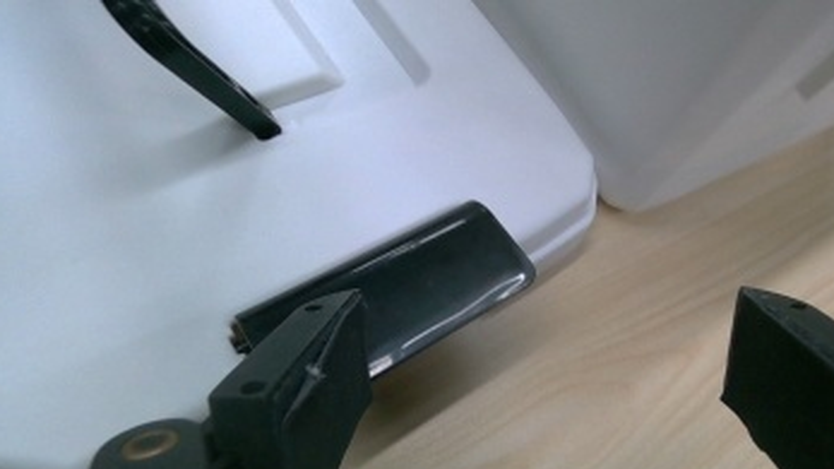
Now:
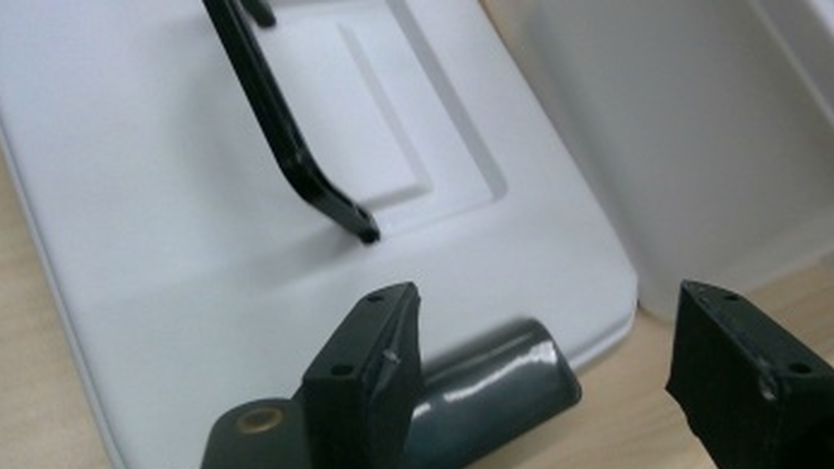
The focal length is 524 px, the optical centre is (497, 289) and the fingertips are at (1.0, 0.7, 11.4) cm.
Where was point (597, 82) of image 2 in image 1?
out of view
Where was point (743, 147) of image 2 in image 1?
out of view
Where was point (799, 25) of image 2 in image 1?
out of view
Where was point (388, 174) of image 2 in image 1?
[285, 65]
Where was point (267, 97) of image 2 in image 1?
out of view
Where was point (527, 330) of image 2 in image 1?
[466, 213]
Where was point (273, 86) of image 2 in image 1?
out of view
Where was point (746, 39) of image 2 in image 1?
out of view
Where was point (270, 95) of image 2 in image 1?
out of view
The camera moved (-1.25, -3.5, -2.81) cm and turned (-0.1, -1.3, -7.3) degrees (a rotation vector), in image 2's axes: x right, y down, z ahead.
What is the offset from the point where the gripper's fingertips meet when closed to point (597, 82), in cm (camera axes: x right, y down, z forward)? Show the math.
Match in image 1: out of view, so can't triangulate
Estimated depth ≈ 20.1 cm
Right of the camera = (x - centre x) · depth / focal length = (597 - 497) · 20.1 / 524 = 3.8 cm
Down from the camera = (y - centre y) · depth / focal length = (82 - 289) · 20.1 / 524 = -7.9 cm
From the fingertips = (right, down, depth) - fingertips = (3.8, -7.9, 20.1) - (1.0, 0.7, 11.4) = (2.8, -8.6, 8.7) cm
Is that point where the fingertips would close? no
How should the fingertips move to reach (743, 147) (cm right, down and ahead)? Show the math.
Match in image 1: out of view, so can't triangulate
Estimated depth ≈ 15.5 cm
Right of the camera = (x - centre x) · depth / focal length = (743 - 497) · 15.5 / 524 = 7.3 cm
Down from the camera = (y - centre y) · depth / focal length = (147 - 289) · 15.5 / 524 = -4.2 cm
From the fingertips = (right, down, depth) - fingertips = (7.3, -4.2, 15.5) - (1.0, 0.7, 11.4) = (6.3, -4.9, 4.1) cm
Is that point where the fingertips would close? no
